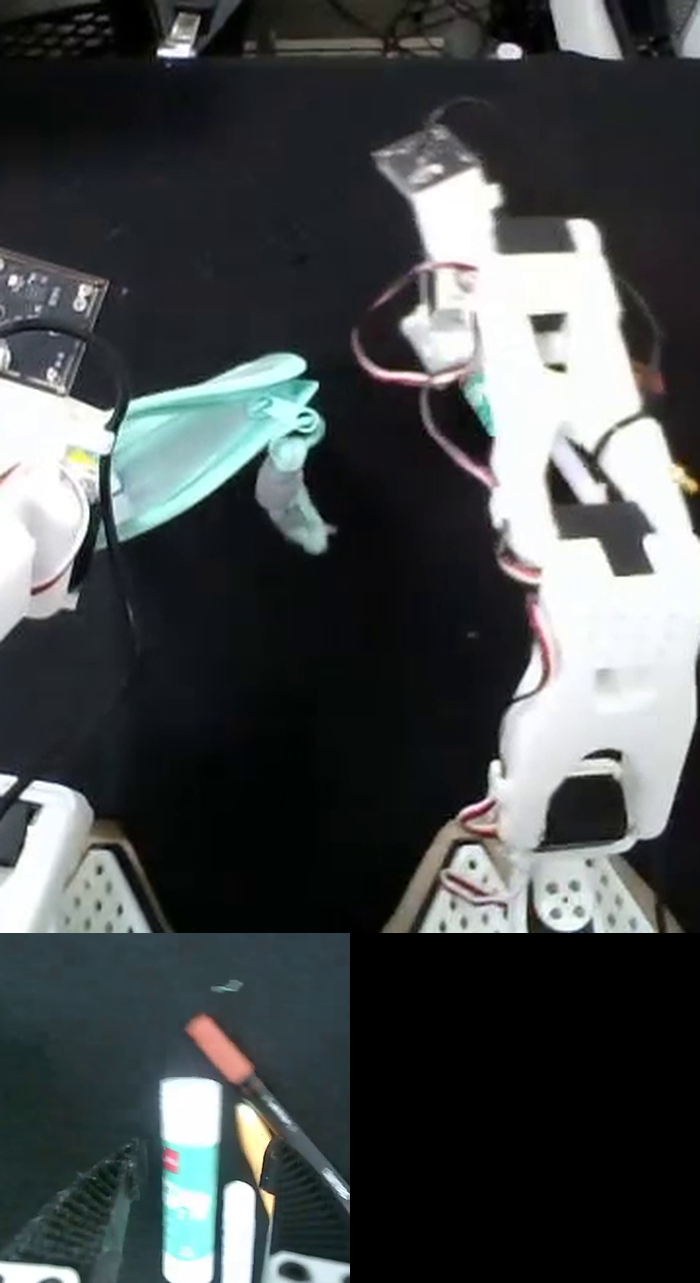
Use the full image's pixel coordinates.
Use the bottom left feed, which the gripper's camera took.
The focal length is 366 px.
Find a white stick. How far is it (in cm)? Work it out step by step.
Pixel: (237, 1239)
Endpoints: (221, 1241), (255, 1242)
Span in the image = sqrt((255 - 221)^2 + (1242 - 1241)^2) = 34 px
Real span ≈ 1.5 cm
Depth = focal length * real span / span in the image = 366 * 1.5 / 34 = 16.1 cm
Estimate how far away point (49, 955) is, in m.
0.130
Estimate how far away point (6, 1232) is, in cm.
15.9
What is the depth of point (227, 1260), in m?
0.162
